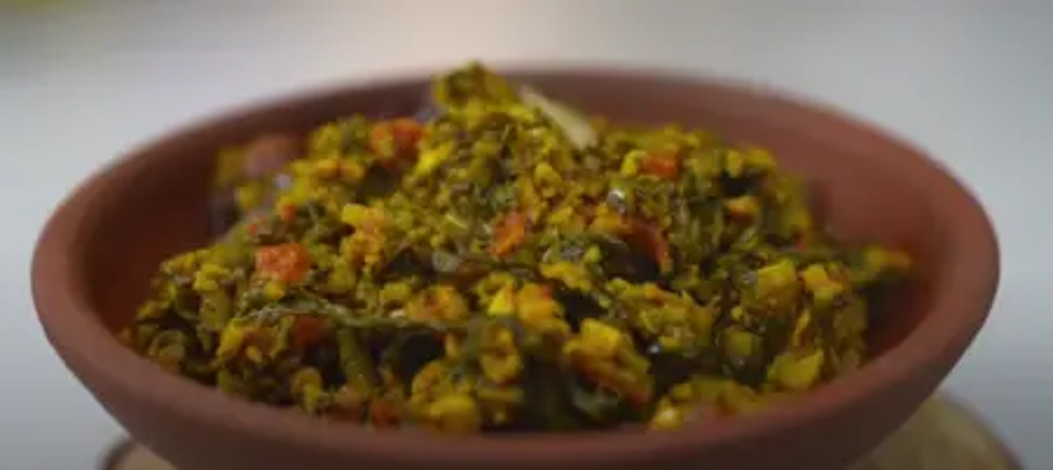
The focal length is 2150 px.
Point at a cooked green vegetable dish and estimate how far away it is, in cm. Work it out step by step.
Location: (508, 274)
Edges: (157, 274), (902, 274)
Apparent size = 902 - 157 = 745 px
Real size: about 12.5 cm
Depth = focal length * real size / apparent size = 2150 * 12.5 / 745 = 36.1 cm
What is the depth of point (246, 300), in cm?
35.6
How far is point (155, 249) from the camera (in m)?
0.402
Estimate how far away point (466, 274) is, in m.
0.354
